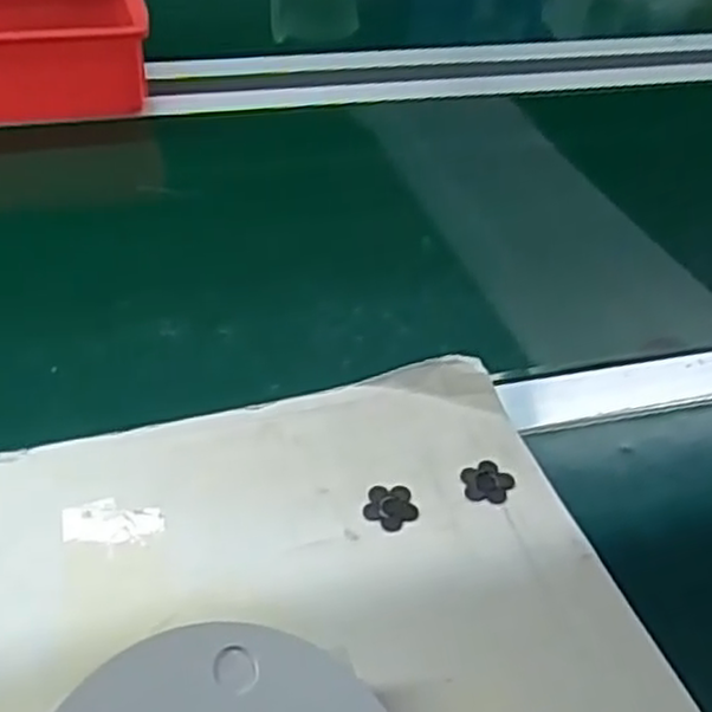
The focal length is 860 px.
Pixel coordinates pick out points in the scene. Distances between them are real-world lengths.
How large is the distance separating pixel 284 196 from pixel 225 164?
8.4 centimetres

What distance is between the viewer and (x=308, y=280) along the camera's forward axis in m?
0.576

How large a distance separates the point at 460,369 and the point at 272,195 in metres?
0.320

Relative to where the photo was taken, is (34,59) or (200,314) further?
(34,59)

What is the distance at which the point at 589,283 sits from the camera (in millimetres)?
601

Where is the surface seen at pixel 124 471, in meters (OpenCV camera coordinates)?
(-0.114, 0.057, 0.424)

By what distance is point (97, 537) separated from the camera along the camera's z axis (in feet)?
1.286

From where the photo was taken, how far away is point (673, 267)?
0.603 metres

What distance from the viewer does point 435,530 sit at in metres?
0.410

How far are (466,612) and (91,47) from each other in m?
0.572

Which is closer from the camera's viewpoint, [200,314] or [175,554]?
[175,554]

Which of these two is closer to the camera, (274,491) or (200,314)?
(274,491)

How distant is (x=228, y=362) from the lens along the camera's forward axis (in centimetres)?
49.9

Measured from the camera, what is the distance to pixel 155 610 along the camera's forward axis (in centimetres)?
36.7

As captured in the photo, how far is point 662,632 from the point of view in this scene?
0.370 metres

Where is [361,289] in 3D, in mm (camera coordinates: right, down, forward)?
(4, -44, 570)

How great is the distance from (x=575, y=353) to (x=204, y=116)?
0.461m

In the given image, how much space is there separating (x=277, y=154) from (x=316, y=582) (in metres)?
0.482

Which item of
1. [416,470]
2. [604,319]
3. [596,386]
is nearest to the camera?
[416,470]

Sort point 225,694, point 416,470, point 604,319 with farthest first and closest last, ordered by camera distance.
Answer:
point 604,319, point 416,470, point 225,694

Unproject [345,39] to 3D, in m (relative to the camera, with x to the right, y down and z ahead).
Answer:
(-0.014, -0.437, 1.186)

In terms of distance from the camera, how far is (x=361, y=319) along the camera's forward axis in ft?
1.792

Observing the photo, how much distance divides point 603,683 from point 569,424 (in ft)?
0.499
